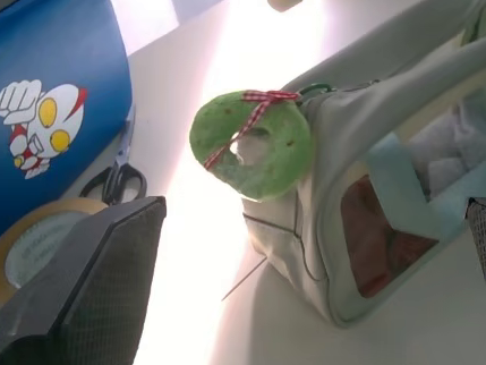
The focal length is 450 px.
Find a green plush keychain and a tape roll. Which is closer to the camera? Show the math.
Green plush keychain: pixel (266, 121), depth ≈ 23.2 cm
Tape roll: pixel (24, 249), depth ≈ 35.3 cm
Depths: 23.2 < 35.3
Closer: green plush keychain
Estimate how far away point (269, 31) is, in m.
0.612
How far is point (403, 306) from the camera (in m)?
0.313
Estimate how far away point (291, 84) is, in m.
0.263
